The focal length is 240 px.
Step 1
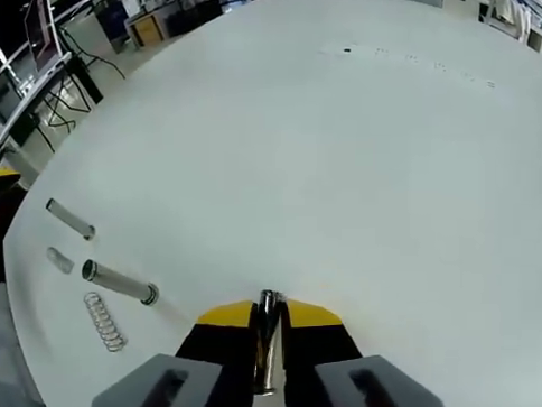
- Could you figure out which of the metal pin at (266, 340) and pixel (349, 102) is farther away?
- Pixel (349, 102).
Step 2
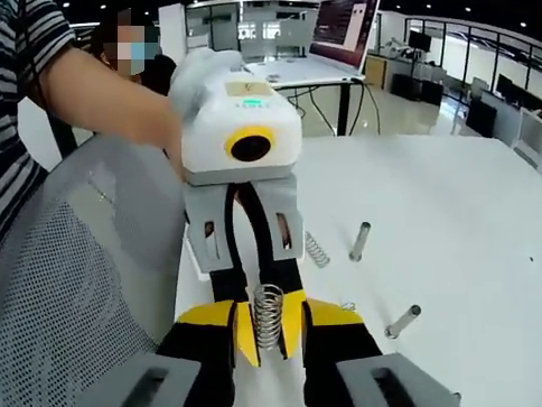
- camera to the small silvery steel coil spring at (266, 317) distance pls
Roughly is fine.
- 0.13 metres.
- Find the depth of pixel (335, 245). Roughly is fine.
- 0.30 metres.
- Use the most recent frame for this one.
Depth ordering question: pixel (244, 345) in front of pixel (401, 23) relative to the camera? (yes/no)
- Yes.
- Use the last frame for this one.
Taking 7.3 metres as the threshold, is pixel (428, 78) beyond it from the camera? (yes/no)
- No.
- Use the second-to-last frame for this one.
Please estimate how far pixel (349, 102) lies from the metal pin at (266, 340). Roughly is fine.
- 0.20 metres.
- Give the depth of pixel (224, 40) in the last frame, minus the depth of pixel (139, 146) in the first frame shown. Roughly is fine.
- 3.82 metres.
